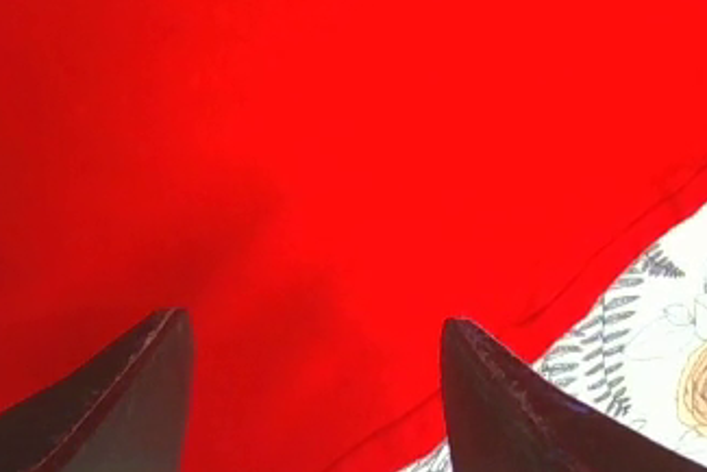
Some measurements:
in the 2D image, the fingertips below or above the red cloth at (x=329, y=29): Below.
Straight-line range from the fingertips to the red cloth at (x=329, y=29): 0.076 m.
